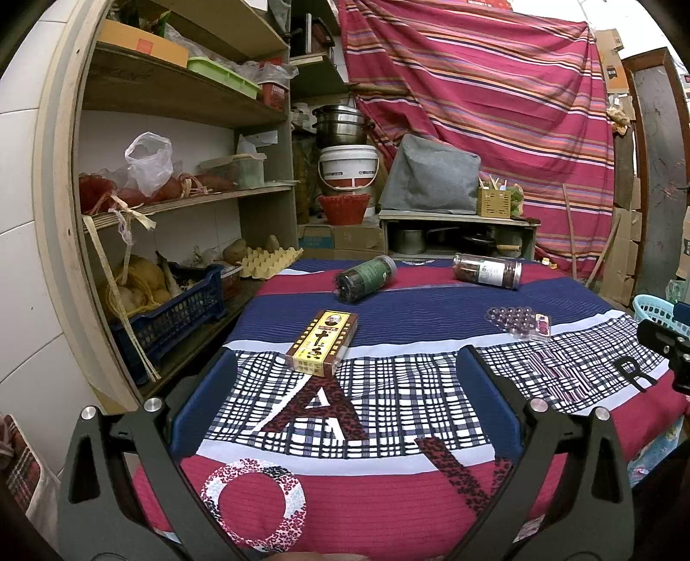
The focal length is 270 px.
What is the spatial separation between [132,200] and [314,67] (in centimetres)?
99.0

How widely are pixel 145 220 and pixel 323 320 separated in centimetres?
30.5

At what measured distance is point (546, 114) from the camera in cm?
104.3

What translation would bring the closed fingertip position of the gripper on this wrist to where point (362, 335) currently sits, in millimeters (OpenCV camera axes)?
(25, 49, 240)

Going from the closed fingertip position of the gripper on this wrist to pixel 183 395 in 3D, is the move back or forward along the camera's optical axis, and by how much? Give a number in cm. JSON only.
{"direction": "back", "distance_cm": 6.0}

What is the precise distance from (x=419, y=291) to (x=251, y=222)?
2.785 feet

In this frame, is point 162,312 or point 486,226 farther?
point 486,226

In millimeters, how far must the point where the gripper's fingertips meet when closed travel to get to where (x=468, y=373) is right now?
61

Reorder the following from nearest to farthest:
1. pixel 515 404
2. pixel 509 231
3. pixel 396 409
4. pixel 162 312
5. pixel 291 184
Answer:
1. pixel 515 404
2. pixel 396 409
3. pixel 162 312
4. pixel 291 184
5. pixel 509 231

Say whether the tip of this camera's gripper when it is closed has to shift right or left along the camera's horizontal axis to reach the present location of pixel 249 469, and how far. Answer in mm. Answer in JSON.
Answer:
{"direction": "left", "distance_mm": 78}

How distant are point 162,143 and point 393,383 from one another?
483 mm

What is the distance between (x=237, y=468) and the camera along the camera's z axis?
16.5 centimetres

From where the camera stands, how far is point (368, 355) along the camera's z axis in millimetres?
323

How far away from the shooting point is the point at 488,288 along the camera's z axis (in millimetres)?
478

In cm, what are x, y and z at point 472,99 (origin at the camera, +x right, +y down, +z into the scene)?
(72.3, -100.0, 114.5)

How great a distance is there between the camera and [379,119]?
1.335 metres

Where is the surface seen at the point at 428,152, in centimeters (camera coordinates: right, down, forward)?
(38.9, -57.0, 110.8)

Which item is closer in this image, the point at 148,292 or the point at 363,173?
the point at 148,292

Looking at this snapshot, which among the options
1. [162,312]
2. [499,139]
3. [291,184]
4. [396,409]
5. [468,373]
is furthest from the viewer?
[499,139]

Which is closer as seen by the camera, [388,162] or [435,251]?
[435,251]

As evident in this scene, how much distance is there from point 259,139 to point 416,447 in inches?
43.77

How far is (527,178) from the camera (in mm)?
1261

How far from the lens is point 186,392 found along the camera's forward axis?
7.3cm

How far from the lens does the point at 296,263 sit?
62.9 cm

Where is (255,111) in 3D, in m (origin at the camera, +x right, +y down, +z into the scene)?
(-0.306, -0.560, 0.751)

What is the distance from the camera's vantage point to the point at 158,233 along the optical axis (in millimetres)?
641

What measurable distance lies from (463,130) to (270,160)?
1.064 meters
